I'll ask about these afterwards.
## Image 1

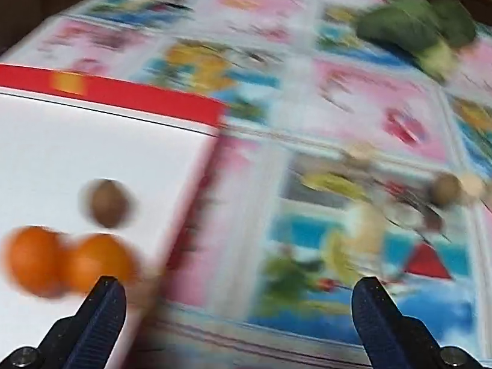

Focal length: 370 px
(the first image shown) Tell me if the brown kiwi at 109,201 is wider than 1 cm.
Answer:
yes
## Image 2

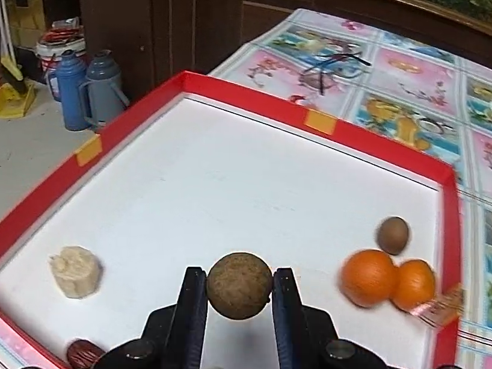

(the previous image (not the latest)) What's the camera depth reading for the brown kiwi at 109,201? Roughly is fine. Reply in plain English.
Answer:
From where the picture was taken, the brown kiwi at 109,201 is about 18 cm away.
